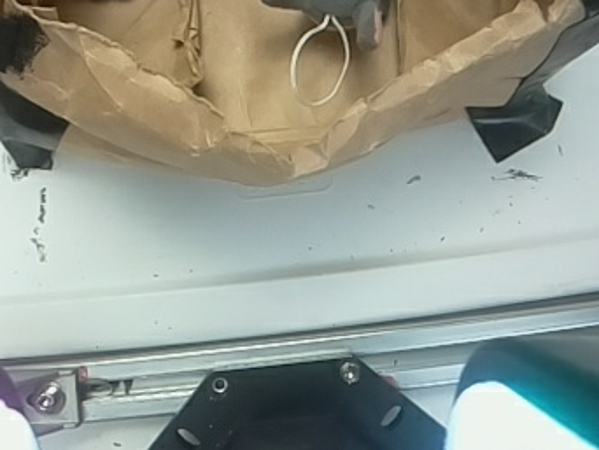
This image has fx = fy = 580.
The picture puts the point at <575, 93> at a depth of twelve inches.
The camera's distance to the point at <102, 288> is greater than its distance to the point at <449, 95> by four inches.
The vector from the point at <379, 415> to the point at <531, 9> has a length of seven inches.
